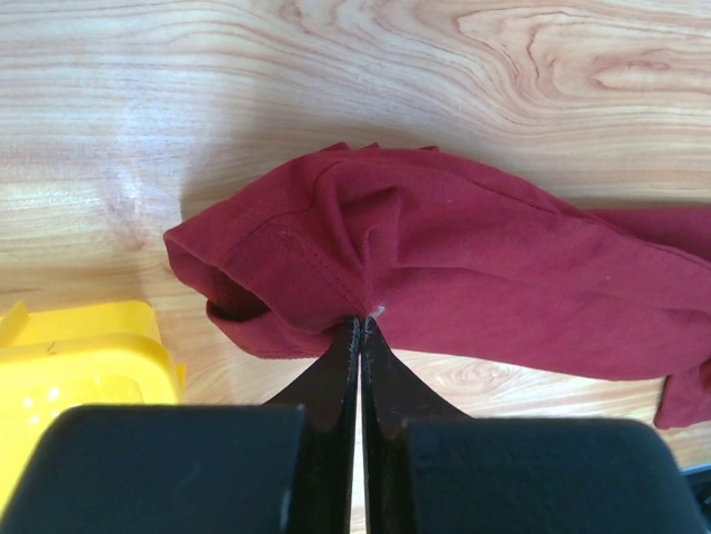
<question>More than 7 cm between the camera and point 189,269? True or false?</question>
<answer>true</answer>
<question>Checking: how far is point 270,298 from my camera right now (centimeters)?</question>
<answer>14.8 cm</answer>
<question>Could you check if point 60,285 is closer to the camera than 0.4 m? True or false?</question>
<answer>true</answer>
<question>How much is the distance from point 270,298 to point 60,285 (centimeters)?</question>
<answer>11.8 cm</answer>
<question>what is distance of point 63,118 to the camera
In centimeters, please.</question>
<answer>16.9 cm</answer>
